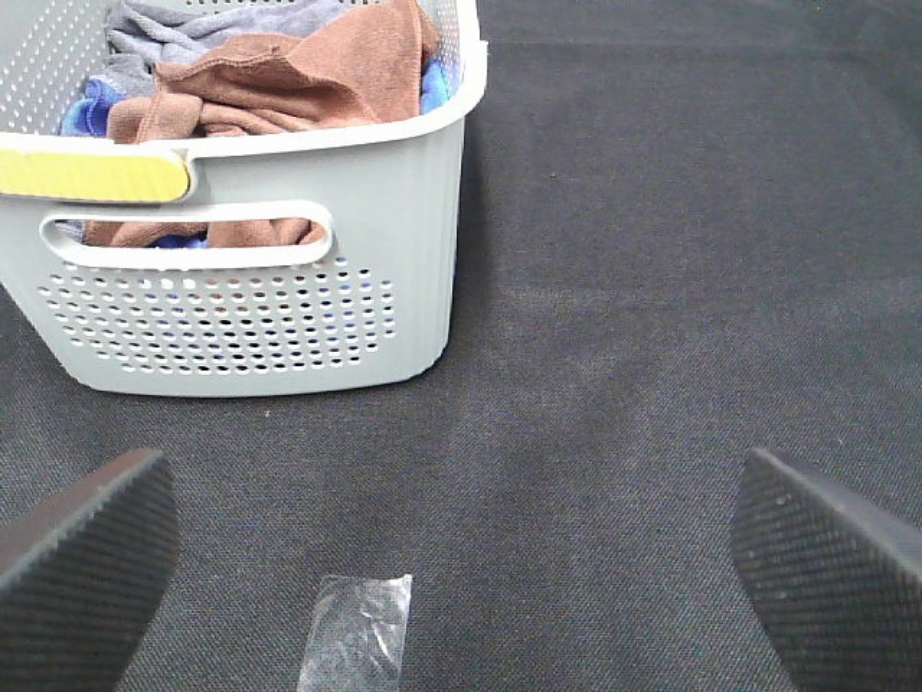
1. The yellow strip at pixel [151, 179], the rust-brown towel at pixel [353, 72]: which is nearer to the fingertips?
The yellow strip.
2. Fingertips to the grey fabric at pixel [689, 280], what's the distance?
16.2 in.
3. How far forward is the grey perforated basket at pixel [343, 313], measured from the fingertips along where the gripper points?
9.4 in.
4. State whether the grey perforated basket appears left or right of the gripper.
Left.
